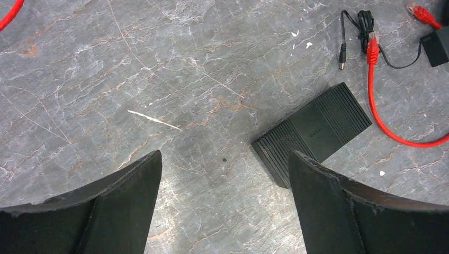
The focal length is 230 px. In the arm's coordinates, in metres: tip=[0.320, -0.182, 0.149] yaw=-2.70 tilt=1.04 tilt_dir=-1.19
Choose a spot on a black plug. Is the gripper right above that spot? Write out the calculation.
Black plug: pixel (343, 44)
Where the gripper would land: (214, 160)
Offset right in the picture ≈ 0.168 m
Offset up in the picture ≈ 0.150 m
Picture right, in the arm's axes = (cos(yaw), sin(yaw)) = (cos(-2.70), sin(-2.70)) = (-0.904, -0.427)
Picture up, in the arm's axes = (-sin(yaw), cos(yaw)) = (0.427, -0.904)
Move = offset right · picture right + offset up · picture up = 0.168 · (-0.904, -0.427) + 0.150 · (0.427, -0.904) = (-0.088, -0.207) m
Goal = tip + move = (0.320, -0.182) + (-0.088, -0.207) = (0.232, -0.389) m
Length of the move = √((-0.088)² + (-0.207)²) = 0.225 m
Lined up (within 0.02 m)? 0.225 ≥ 0.02, so no
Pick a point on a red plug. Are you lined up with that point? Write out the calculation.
Red plug: pixel (420, 12)
Where the gripper would land: (214, 160)
Offset right in the picture ≈ 0.300 m
Offset up in the picture ≈ 0.214 m
Picture right, in the arm's axes = (cos(yaw), sin(yaw)) = (cos(-2.70), sin(-2.70)) = (-0.904, -0.427)
Picture up, in the arm's axes = (-sin(yaw), cos(yaw)) = (0.427, -0.904)
Move = offset right · picture right + offset up · picture up = 0.300 · (-0.904, -0.427) + 0.214 · (0.427, -0.904) = (-0.180, -0.322) m
Goal = tip + move = (0.320, -0.182) + (-0.180, -0.322) = (0.140, -0.504) m
Length of the move = √((-0.180)² + (-0.322)²) = 0.369 m
Lined up (within 0.02 m)? 0.369 ≥ 0.02, so no
